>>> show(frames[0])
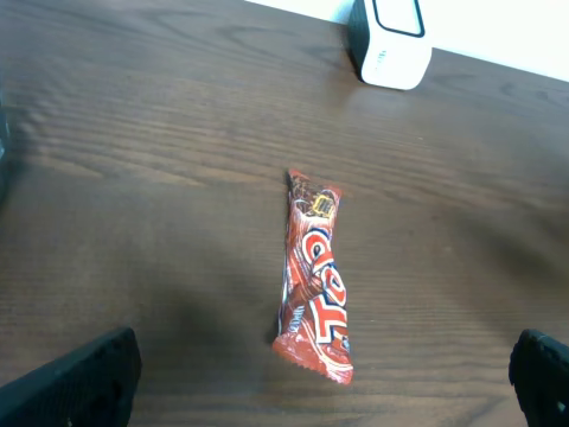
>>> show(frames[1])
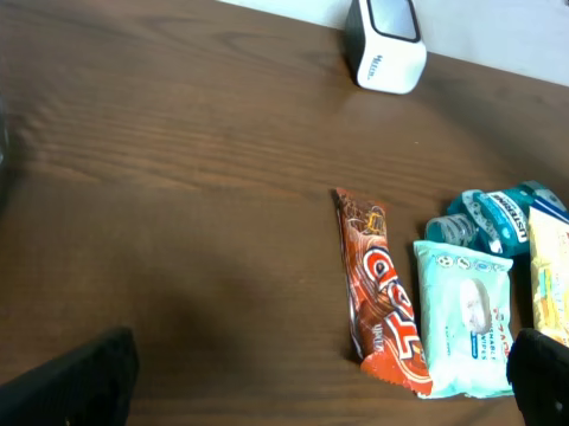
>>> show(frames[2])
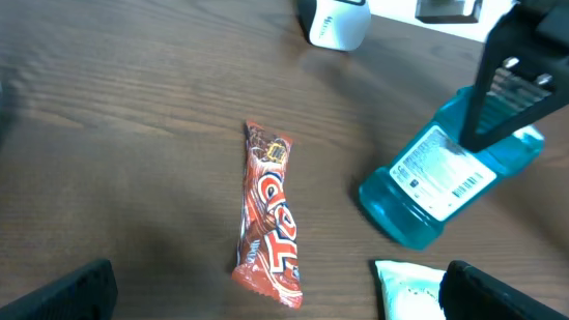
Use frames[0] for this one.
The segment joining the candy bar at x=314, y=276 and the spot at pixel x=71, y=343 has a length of 148 mm.
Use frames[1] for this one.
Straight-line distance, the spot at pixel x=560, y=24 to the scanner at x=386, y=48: 394 mm.
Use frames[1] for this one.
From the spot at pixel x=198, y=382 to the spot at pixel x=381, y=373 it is 115 mm.
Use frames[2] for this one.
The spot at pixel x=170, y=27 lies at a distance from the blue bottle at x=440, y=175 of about 348 mm.
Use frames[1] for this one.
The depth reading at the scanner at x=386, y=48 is 448 mm.
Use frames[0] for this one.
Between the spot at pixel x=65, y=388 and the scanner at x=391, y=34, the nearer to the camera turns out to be the spot at pixel x=65, y=388.
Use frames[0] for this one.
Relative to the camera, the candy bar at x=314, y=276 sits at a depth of 260 mm.
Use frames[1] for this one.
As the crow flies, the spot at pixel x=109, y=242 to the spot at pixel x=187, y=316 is 76 mm.
